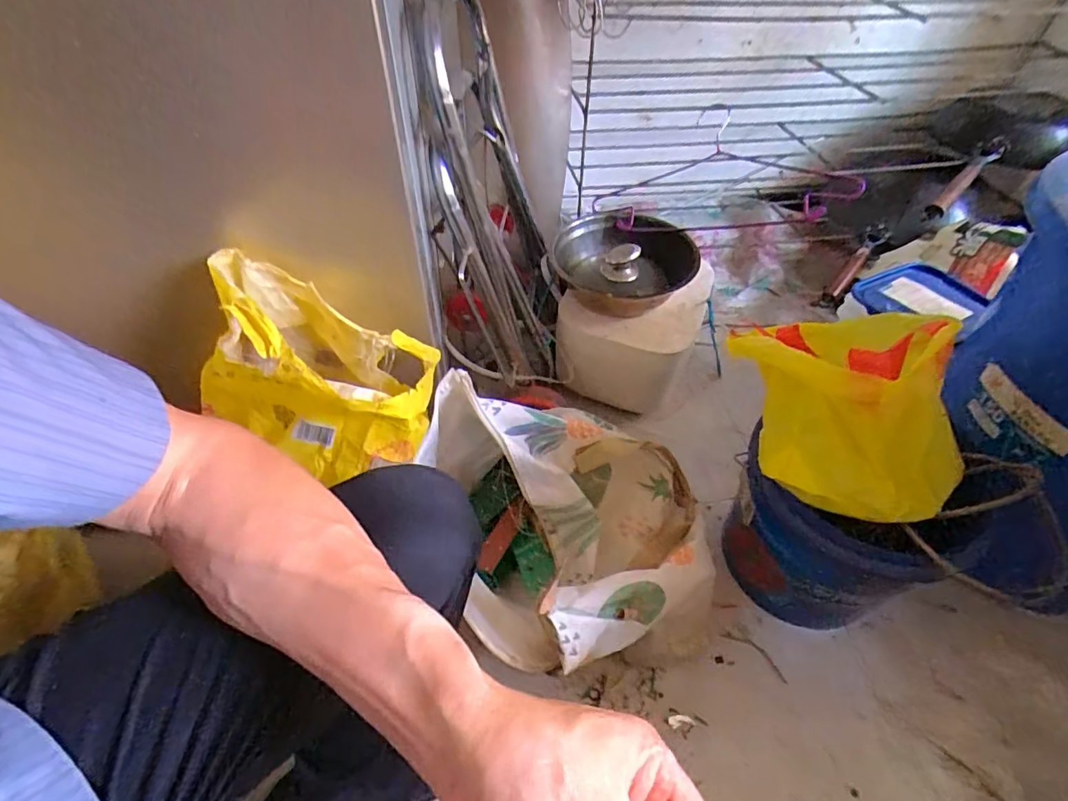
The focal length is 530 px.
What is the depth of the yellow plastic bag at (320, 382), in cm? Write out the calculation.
Edges: (207, 267), (434, 384)
Physical size: about 25.0 cm
Size in the image = sqrt((434 - 207)^2 + (384 - 267)^2) = 255 px
Depth = focal length * physical size / size in the image = 530 * 25.0 / 255 = 52.0 cm
